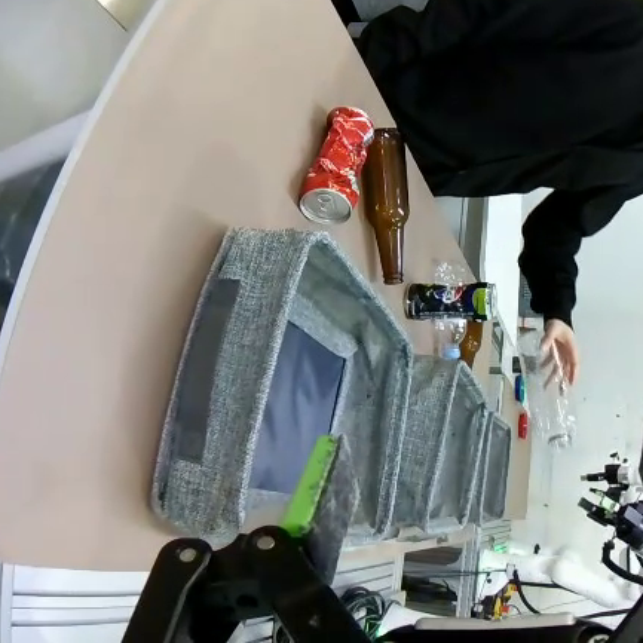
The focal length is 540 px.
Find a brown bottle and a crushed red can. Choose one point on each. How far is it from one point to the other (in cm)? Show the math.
Brown bottle: pixel (385, 171), depth ≈ 63.7 cm
Crushed red can: pixel (331, 183), depth ≈ 50.6 cm
Gap in the image plane ≈ 6.3 cm
Depth gap = 63.7 − 50.6 = 13.1 cm
Distance = √(gap in the image plane² + depth gap²) = √(6.3² + 13.1²) = 14.5 cm
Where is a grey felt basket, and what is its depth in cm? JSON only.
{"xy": [272, 279], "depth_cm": 35.4}
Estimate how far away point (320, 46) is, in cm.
55.1
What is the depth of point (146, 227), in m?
0.331
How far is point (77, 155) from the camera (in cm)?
27.5
